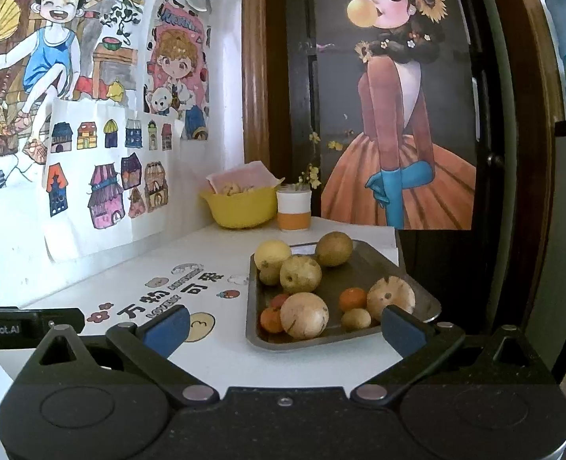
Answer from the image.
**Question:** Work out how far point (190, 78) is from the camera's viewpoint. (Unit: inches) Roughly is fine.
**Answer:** Relative to the camera, point (190, 78) sits at a depth of 26 inches.

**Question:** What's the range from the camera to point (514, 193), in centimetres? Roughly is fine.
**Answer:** Measured from the camera, point (514, 193) is 81 centimetres away.

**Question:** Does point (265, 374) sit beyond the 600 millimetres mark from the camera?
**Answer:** Nope.

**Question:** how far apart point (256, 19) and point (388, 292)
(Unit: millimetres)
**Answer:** The straight-line distance between point (256, 19) and point (388, 292) is 848 millimetres.

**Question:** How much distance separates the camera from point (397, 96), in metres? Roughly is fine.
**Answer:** In this image, the depth of point (397, 96) is roughly 0.91 metres.

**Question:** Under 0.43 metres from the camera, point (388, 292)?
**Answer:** Yep.

